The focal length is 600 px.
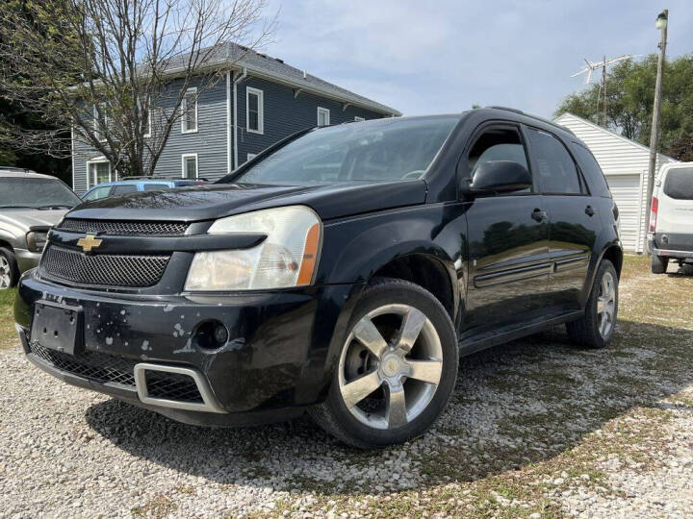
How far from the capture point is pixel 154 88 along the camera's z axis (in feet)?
51.1

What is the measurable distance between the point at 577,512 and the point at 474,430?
31.6 inches

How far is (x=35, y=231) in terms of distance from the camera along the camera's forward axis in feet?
22.3

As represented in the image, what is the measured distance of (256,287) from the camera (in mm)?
2256

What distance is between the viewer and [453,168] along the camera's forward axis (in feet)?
10.4

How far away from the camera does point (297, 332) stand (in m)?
2.29

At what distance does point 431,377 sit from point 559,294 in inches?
67.3

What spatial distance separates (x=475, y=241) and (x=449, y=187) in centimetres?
32

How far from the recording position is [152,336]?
7.29 feet

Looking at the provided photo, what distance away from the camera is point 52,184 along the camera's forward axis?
8.45 meters

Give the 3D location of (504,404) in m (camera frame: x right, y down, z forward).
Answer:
(0.90, 0.83, 3.40)

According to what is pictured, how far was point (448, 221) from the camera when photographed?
3006 mm

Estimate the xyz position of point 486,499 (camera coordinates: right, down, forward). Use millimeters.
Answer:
(537, 920, 2283)

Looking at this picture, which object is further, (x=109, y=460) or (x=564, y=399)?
(x=564, y=399)

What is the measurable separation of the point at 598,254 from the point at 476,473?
2640mm

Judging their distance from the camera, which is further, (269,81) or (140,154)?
(269,81)

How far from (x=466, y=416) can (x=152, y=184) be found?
9.28 meters

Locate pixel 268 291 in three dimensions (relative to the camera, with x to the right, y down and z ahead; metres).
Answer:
(-0.30, 0.12, 2.25)

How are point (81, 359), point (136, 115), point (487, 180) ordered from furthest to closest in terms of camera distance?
point (136, 115) > point (487, 180) > point (81, 359)

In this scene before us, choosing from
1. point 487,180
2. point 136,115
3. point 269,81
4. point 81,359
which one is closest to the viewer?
point 81,359

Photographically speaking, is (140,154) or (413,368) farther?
(140,154)

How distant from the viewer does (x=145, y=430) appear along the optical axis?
292 centimetres

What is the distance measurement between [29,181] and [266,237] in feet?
23.8
